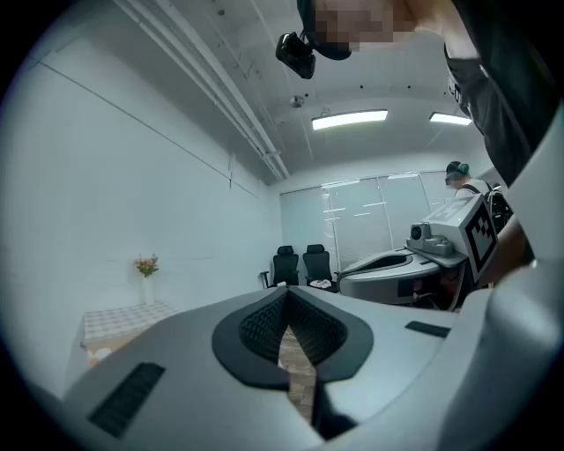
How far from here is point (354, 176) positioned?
2.240 metres

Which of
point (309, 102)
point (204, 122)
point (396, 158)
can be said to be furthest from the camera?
point (396, 158)

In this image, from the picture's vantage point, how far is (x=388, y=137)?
2.063 metres

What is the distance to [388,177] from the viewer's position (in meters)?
2.043

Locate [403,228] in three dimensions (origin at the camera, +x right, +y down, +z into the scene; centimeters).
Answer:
(214.0, 4.9, 188.7)

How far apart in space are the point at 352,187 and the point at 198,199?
7.972 feet

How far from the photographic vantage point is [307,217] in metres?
2.455

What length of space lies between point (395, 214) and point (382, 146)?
1.417 meters

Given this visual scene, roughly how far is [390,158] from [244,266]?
326.7cm

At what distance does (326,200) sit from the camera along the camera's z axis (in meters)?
2.378

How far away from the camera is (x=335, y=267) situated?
2.202 meters

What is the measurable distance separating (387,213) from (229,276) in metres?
2.663

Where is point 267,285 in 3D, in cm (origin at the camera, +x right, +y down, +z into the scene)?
(-23.5, 97.7, 205.5)

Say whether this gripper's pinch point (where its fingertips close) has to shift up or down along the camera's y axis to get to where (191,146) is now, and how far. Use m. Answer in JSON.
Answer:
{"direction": "up", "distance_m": 0.855}

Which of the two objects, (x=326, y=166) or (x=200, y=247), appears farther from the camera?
(x=326, y=166)

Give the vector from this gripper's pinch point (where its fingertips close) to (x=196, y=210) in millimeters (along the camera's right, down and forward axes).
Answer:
(-820, -203, 1025)

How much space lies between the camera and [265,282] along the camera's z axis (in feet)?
6.716

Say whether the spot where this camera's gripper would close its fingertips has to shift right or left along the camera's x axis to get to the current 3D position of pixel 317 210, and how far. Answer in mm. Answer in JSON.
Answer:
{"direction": "right", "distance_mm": 652}

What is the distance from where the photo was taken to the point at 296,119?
200.7 cm

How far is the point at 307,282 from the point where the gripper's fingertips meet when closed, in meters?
2.108

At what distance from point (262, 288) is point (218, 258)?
1023 millimetres

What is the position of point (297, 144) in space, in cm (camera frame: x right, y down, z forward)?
(33.6, -176.1, 263.2)

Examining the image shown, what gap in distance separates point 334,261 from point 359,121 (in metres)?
2.208

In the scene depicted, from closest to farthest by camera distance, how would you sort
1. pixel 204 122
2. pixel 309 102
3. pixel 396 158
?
pixel 204 122 < pixel 309 102 < pixel 396 158

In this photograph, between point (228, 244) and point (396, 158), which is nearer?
point (228, 244)

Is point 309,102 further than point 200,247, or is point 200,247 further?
point 309,102

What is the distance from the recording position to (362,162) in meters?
2.213
